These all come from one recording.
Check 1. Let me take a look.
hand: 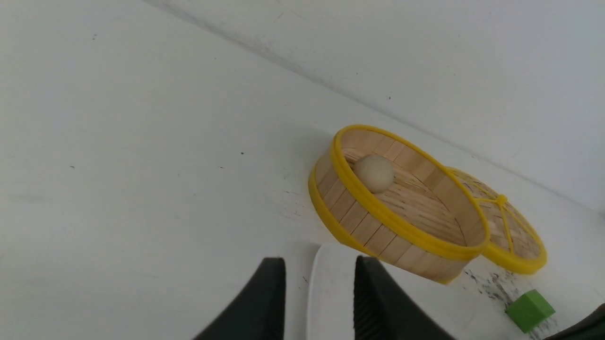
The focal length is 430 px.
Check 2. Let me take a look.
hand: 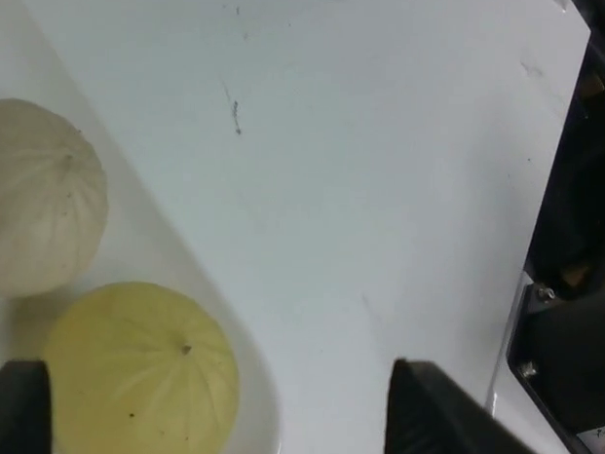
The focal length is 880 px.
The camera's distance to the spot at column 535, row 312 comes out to 46.8 centimeters.
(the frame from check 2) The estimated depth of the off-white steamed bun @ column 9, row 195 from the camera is 19.8 centimeters.
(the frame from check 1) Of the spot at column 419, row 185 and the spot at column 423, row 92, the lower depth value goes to the spot at column 419, row 185.
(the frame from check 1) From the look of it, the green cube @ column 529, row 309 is 51.5 centimeters from the camera.
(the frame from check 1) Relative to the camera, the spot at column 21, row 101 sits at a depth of 39.3 centimeters.
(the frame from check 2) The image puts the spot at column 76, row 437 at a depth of 20.5 centimeters.
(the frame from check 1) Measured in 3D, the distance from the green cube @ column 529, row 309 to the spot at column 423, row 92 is 46.7 centimeters.
